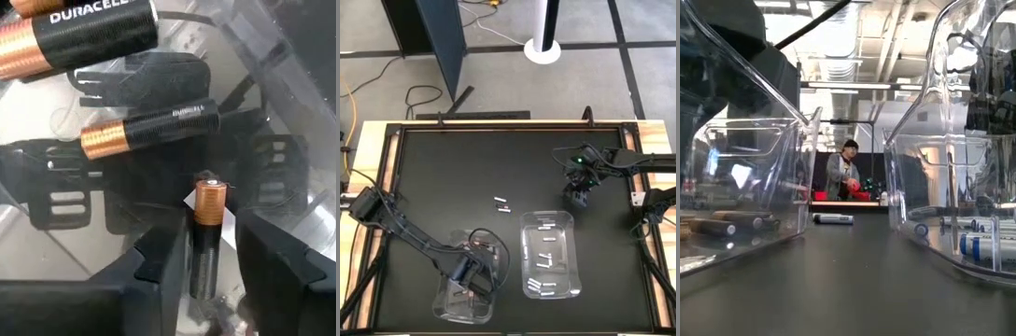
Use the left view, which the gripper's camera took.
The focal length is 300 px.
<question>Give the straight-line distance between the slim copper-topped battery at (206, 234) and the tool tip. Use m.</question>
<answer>0.010 metres.</answer>
